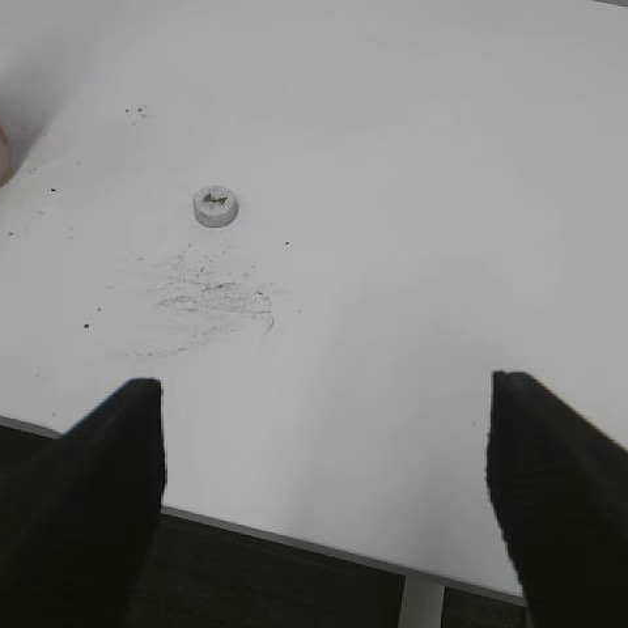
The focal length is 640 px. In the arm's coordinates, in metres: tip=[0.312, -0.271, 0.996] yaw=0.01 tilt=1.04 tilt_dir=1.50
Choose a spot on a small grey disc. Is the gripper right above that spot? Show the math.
Small grey disc: at (215, 204)
Where the gripper would land: (262, 618)
Error right in the picture ≈ -0.045 m
Error up in the picture ≈ 0.256 m
Picture right, in the arm's axes = (cos(yaw), sin(yaw)) = (cos(0.01), sin(0.01)) = (1.000, 0.010)
Picture up, in the arm's axes = (-sin(yaw), cos(yaw)) = (-0.010, 1.000)
Move = error right · picture right + error up · picture up = -0.045 · (1.000, 0.010) + 0.256 · (-0.010, 1.000) = (-0.048, 0.256) m
Goal = tip + move = (0.312, -0.271) + (-0.048, 0.256) = (0.264, -0.015) m
Distance to move = √((-0.048)² + 0.256²) = 0.260 m
Lined up (within 0.02 m)? 0.260 ≥ 0.02, so no
